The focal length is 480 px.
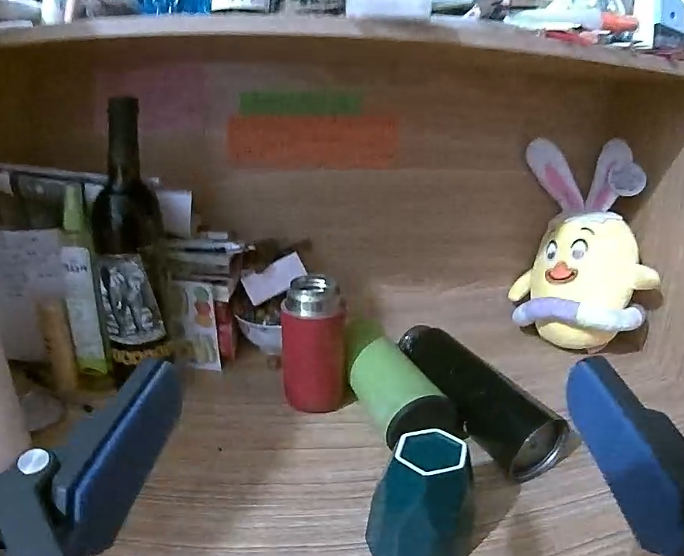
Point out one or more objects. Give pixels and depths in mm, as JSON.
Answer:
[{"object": "yellow chick plush", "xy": [584, 284], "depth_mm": 509}, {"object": "wine bottle", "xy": [129, 253], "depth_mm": 390}, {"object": "green flask", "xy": [399, 384], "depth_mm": 400}, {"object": "red flask", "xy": [312, 346], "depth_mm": 430}, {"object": "dark teal faceted cup", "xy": [422, 504], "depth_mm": 257}, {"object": "black flask", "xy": [488, 400], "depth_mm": 383}]

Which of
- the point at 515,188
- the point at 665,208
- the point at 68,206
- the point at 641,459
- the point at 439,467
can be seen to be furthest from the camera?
the point at 515,188

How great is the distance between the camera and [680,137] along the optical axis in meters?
0.44

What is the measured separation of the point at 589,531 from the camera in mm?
289

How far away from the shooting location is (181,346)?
515 millimetres

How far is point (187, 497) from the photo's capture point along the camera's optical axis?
0.34m

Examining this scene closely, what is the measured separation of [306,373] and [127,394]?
1.167 ft

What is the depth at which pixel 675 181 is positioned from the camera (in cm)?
46.3

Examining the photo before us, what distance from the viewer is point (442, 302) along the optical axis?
657mm

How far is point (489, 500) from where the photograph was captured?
1.114 feet

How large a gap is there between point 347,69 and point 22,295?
460 millimetres

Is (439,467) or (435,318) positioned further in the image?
(435,318)

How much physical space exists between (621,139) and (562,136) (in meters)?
0.09

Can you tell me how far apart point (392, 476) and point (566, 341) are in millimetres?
364

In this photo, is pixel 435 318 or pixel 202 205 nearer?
pixel 202 205

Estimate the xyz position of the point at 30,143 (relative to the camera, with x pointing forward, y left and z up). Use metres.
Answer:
(0.480, 0.394, 0.154)

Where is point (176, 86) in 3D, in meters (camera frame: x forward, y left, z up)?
(0.520, 0.207, 0.228)

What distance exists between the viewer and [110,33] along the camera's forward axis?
30.3cm
